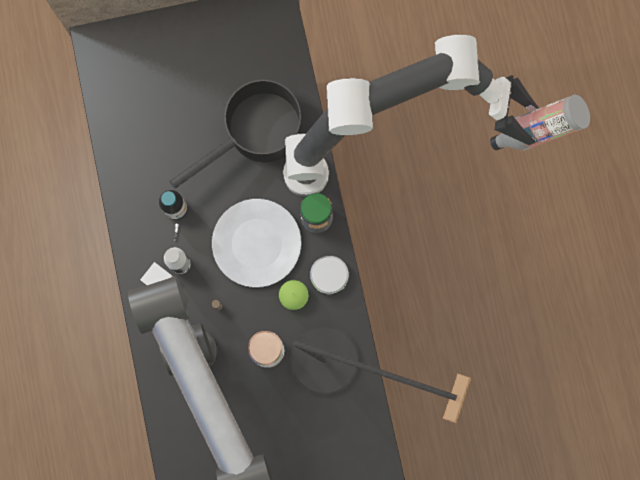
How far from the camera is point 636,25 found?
3.675m

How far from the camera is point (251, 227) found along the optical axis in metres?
2.631

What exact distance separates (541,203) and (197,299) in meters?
1.393

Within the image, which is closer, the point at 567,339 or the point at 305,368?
the point at 305,368

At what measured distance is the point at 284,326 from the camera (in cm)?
260.1

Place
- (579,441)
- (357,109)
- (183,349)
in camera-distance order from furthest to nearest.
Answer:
(579,441) → (183,349) → (357,109)

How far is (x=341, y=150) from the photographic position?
362.2 cm

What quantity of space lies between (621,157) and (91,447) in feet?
6.067

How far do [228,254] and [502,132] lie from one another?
0.709 m

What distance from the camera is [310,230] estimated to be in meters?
2.609

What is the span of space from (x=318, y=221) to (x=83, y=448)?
1.384 m

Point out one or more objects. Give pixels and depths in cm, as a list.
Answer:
- can [266,349]: 248.4 cm

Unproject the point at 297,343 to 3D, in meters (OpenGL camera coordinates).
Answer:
(-0.044, -0.205, -2.298)

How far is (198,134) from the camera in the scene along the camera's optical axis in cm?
266.9

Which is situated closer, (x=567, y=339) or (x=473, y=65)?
(x=473, y=65)

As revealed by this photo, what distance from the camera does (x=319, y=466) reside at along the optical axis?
255.4 cm

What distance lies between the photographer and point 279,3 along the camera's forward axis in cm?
271.5

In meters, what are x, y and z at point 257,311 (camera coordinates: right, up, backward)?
(-0.140, -0.160, -2.607)
